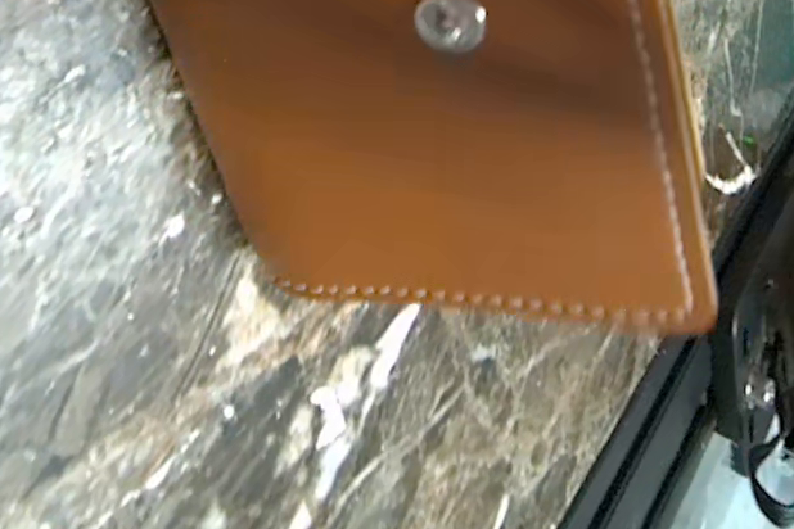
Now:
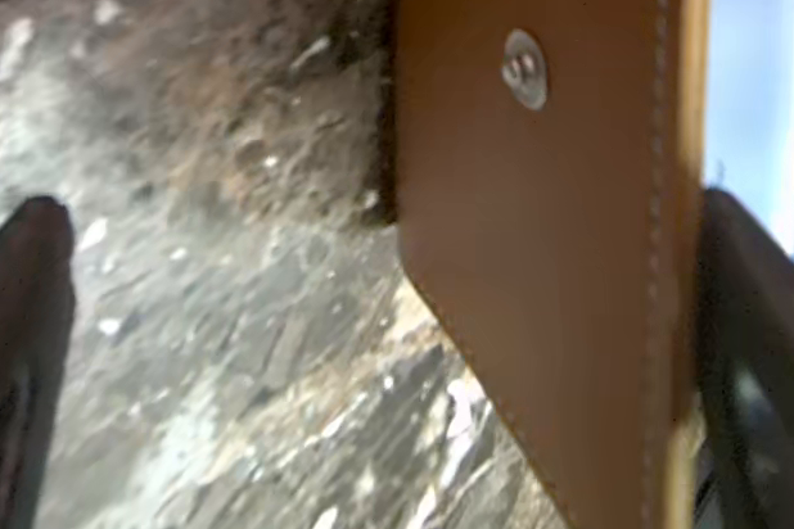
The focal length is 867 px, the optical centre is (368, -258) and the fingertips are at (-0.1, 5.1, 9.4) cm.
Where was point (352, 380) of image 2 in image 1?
[178, 421]
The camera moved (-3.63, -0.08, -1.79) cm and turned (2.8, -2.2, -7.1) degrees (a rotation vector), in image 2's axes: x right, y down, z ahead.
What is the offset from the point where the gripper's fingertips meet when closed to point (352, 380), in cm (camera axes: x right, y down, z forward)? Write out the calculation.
Match in image 1: (178, 421)
Lens distortion: small
With the camera's turn undone = (178, 421) rotated by (-2.8, 2.2, 7.1) degrees = (118, 457)
Disparity in x = 118 − 352 = -234 px
Pixels from centre = 118 − 368 = -250 px
Depth = (focal length × move right − pixels from centre × move ahead) / disparity = (867 × (-3.63) − (-250) × (-1.79)) / (-234) = (-3147.21 − 447.5) / (-234) = -3594.71 / (-234) = 15.4 cm
Right of the camera ≈ -0.3 cm
Down from the camera ≈ 10.6 cm
Offset = (right, down, depth) − fingertips = (-0.3, 10.6, 15.4) − (-0.1, 5.1, 9.4) = (-0.2, 5.5, 6.0) cm
Would closing now pinch that exact spot? no
